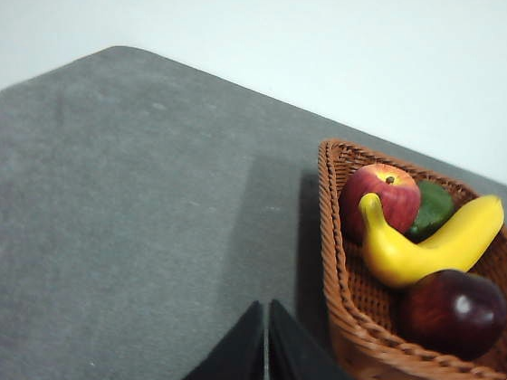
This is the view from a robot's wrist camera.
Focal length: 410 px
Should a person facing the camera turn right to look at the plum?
no
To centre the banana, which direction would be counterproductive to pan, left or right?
left
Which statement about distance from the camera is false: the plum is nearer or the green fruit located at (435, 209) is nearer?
the green fruit is nearer
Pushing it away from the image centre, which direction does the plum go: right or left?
right
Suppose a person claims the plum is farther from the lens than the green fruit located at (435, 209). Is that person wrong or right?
wrong
